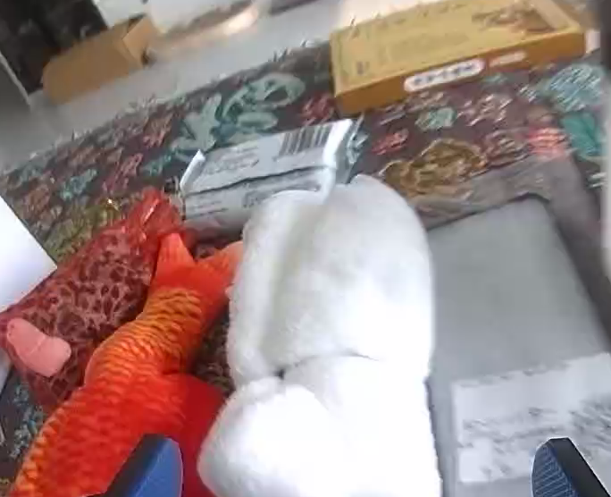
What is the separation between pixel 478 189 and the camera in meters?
0.26

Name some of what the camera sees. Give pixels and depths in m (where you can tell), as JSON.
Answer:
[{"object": "orange-red plush fish", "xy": [126, 393], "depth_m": 0.197}, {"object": "red leopard-print pouch", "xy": [81, 295], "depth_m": 0.270}, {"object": "clear bag", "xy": [537, 366]}, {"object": "flat yellow box", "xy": [456, 45], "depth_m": 0.351}, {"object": "silver packet", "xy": [269, 161], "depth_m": 0.322}]

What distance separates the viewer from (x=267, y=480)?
0.409 feet

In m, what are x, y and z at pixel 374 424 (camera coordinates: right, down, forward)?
(0.019, 0.048, 0.146)

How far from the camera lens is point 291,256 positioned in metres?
0.18

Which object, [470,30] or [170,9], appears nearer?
[470,30]

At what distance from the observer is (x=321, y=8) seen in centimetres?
223.6

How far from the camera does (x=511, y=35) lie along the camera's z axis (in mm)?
338

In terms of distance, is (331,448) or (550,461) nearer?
(550,461)

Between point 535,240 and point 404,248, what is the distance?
6.9 cm

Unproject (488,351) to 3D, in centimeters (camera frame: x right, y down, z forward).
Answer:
(6.5, 3.6, 18.7)

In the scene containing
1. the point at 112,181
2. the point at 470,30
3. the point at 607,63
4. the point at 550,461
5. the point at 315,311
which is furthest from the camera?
the point at 112,181

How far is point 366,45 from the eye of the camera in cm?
40.0

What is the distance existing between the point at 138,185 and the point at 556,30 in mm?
329

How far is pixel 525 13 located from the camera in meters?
0.36

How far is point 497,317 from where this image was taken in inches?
7.68

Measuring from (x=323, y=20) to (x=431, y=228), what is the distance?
2.07 m

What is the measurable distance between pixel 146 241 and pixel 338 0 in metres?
2.25
